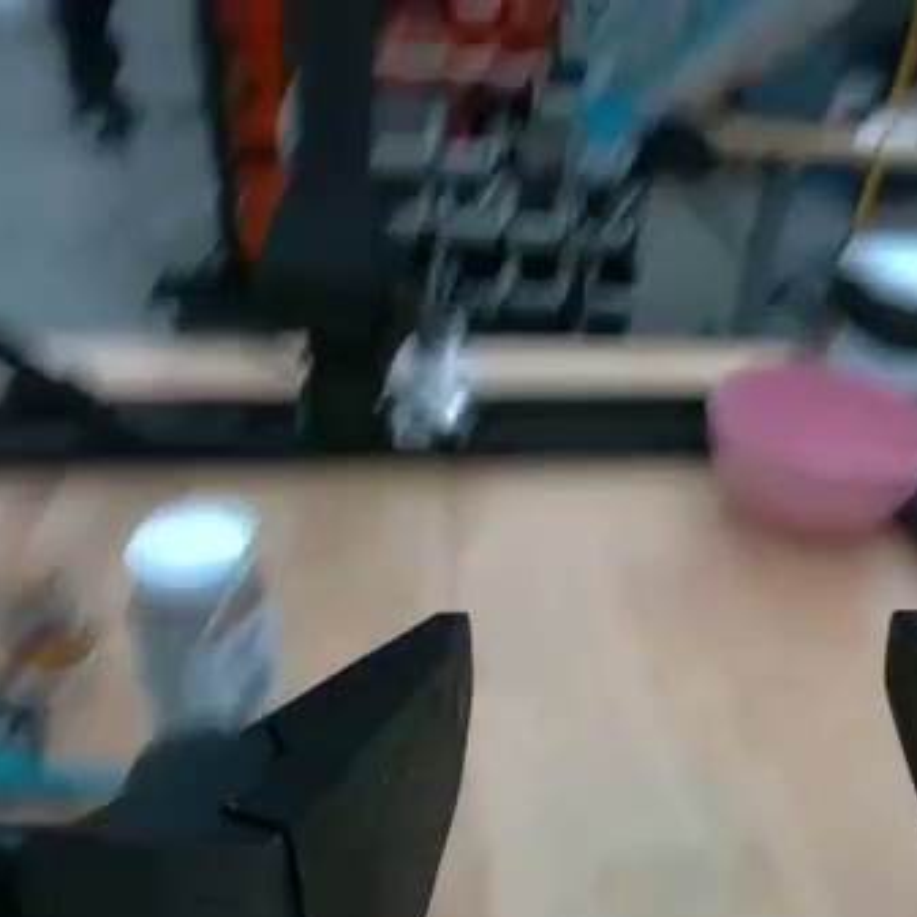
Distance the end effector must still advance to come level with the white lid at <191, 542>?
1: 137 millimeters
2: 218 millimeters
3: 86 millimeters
2
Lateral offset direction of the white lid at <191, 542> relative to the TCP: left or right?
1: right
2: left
2
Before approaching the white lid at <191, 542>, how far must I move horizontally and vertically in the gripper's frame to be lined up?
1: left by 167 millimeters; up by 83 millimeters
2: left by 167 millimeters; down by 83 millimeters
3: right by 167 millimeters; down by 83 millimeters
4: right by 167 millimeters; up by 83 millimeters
2
